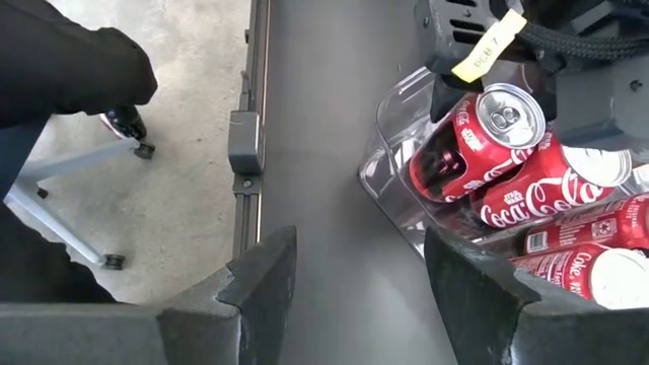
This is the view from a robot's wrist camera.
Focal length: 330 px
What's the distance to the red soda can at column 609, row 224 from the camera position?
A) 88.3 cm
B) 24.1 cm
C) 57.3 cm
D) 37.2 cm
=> B
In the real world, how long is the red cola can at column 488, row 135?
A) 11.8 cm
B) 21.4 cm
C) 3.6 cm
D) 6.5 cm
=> A
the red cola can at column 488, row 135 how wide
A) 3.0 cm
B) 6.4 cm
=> B
